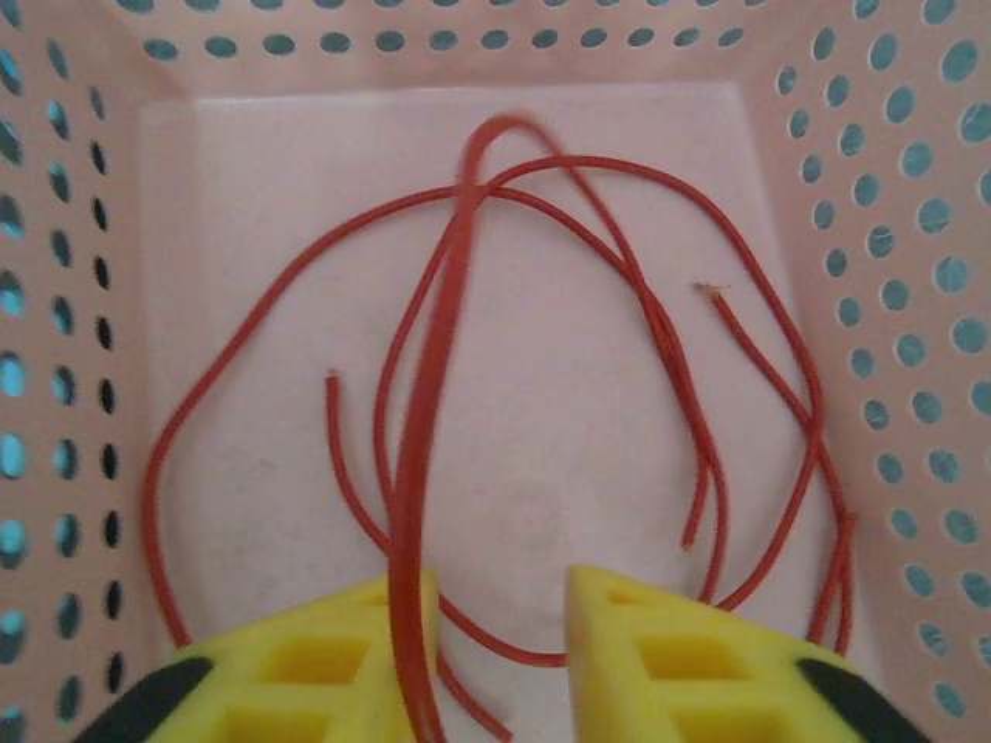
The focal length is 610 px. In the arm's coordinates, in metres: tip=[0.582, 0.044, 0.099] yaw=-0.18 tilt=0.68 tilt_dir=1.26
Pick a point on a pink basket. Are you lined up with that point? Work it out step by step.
Pink basket: pixel (62, 308)
Spot straight below the gripper: (474, 556)
Error right in the picture ≈ -0.089 m
Error up in the picture ≈ 0.053 m
Picture right, in the arm's axes = (cos(yaw), sin(yaw)) = (cos(-0.18), sin(-0.18)) = (0.984, -0.179)
Picture up, in the arm's axes = (-sin(yaw), cos(yaw)) = (0.179, 0.984)
Move = error right × picture right + error up × picture up = -0.089 × (0.984, -0.179) + 0.053 × (0.179, 0.984) = (-0.078, 0.068) m
New position = tip + move = (0.582, 0.044) + (-0.078, 0.068) = (0.504, 0.112) m
Distance to move = √((-0.078)² + 0.068²) = 0.103 m
Lined up (within 0.02 m)? 0.103 ≥ 0.02, so no
